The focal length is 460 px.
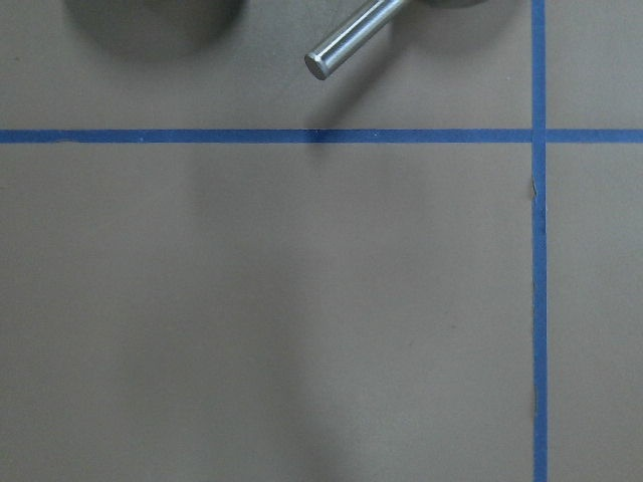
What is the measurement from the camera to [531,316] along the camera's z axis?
0.34 m

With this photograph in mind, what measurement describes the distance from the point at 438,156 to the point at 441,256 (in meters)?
0.07

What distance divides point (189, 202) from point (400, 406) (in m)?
0.21

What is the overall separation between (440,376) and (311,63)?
231 millimetres

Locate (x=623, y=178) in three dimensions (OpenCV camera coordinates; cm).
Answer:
(21.9, -4.5, 33.7)

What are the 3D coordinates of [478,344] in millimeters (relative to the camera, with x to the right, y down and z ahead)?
(112, 76, 335)

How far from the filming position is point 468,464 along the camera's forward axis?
13.14 inches

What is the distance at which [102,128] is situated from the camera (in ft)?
1.10

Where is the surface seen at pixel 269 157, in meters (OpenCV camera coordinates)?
(-0.038, -0.060, 0.336)

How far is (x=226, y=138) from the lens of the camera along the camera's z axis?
1.101 feet

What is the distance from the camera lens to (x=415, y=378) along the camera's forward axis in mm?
334

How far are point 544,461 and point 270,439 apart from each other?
7.78 inches

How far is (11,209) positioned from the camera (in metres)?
0.33

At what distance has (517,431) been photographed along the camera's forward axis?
1.097ft

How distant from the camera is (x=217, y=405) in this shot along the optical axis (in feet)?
1.09

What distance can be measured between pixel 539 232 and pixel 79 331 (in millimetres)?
338

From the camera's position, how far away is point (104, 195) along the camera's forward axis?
1.098 feet

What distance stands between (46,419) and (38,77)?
0.25 metres
